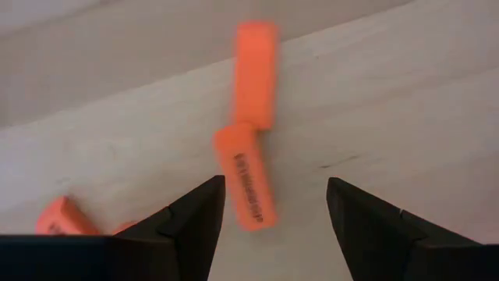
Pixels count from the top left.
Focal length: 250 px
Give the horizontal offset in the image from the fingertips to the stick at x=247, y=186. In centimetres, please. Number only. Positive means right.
-1.2

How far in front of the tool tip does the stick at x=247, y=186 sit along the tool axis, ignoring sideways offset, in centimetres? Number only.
2.2

